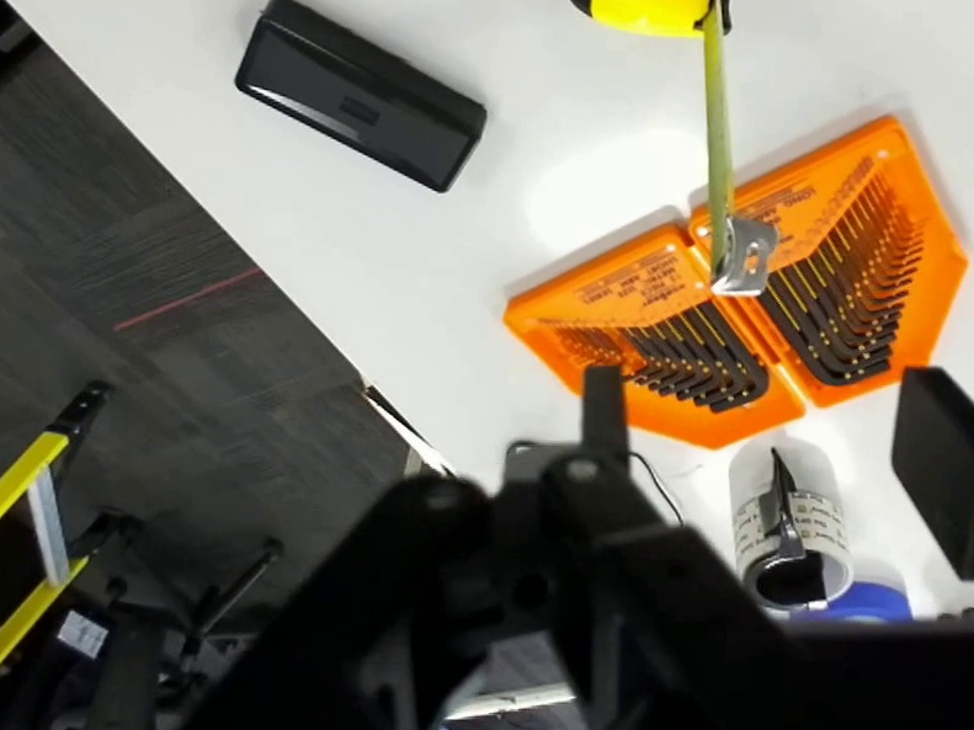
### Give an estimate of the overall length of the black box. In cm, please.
around 12.1 centimeters

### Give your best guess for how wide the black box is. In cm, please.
around 5.3 centimeters

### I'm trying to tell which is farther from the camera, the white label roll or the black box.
the white label roll

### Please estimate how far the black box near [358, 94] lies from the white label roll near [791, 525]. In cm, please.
around 39.4 centimeters

